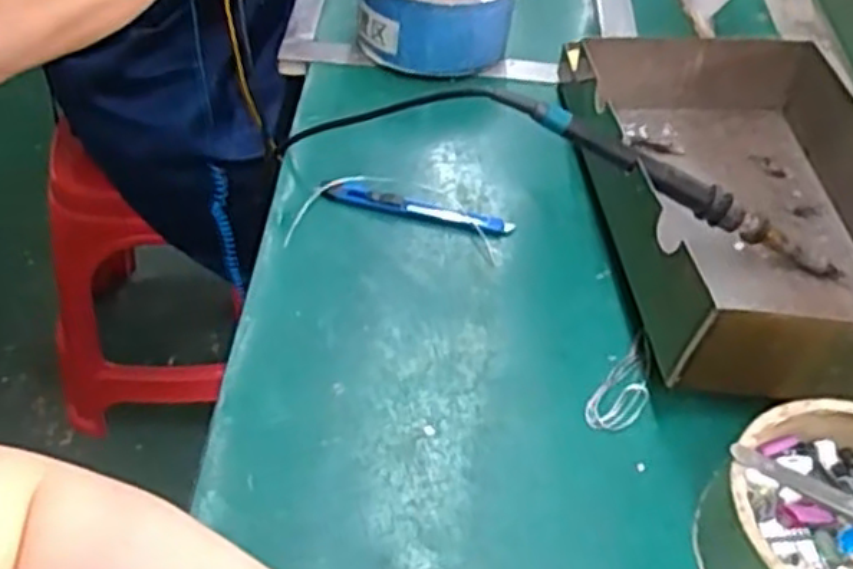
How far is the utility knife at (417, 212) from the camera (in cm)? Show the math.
Opposite edges: (327, 186), (514, 228)
Physical size across the view ≈ 12.7 cm
Apparent size = √((514 − 327)² + (228 − 186)²) = 192 px
Focal length ≈ 880 px
Distance = focal length × physical size / apparent size = 880 × 12.7 / 192 = 58.2 cm
